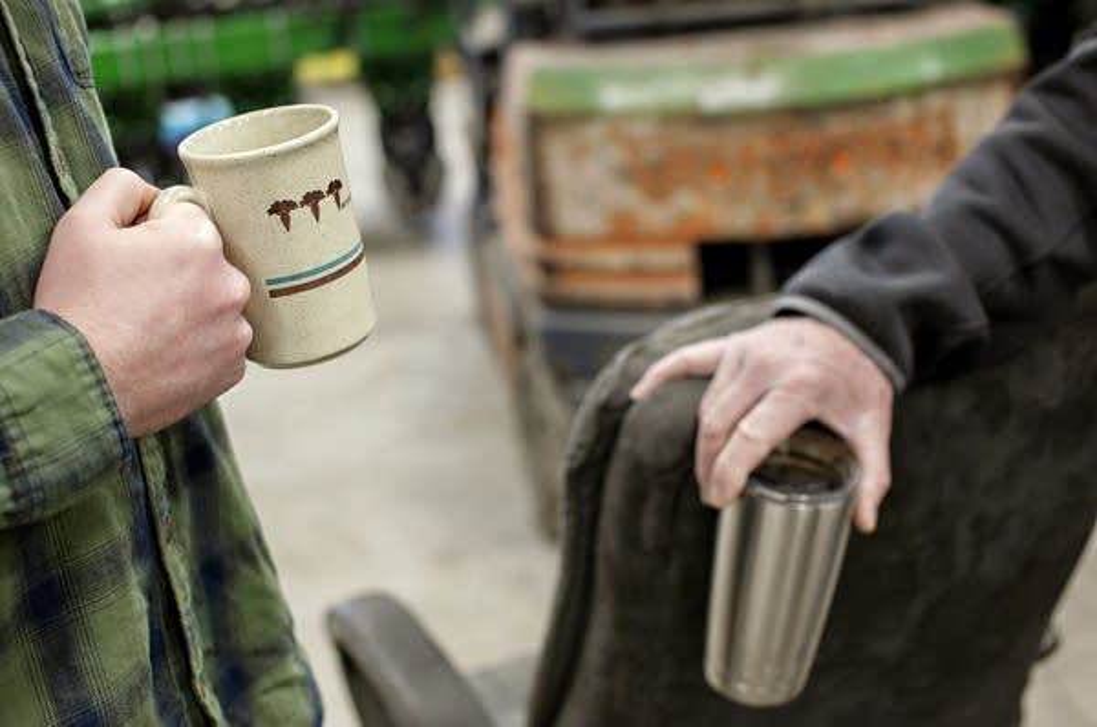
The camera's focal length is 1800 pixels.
The z-distance from the camera to the travel mug lid at x=807, y=470 is 102.1cm.
The depth of the jacket cuff at x=845, y=331 is 102.8cm.
The 3D distance between the jacket cuff at x=845, y=331 and the travel mug lid at x=807, y=470 comes to 8.2cm.
The camera sees the stainless steel tumbler at x=777, y=570 at a depth of 100.1cm.
The camera sees the surface at x=1074, y=92 at a depth of 108.4cm.
The distance between the lens and the surface at x=1030, y=293 is 105.0cm.
